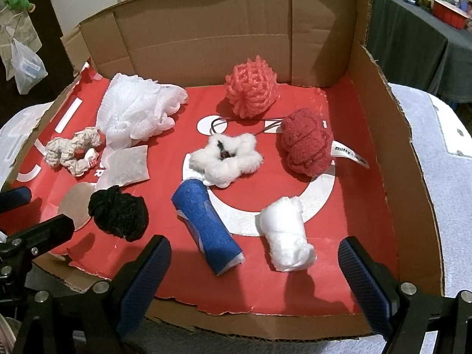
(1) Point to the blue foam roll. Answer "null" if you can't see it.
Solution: column 207, row 227
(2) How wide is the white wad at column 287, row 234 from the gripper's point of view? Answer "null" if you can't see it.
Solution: Around 26 millimetres across.
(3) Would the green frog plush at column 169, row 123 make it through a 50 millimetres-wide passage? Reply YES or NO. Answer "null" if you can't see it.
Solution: null
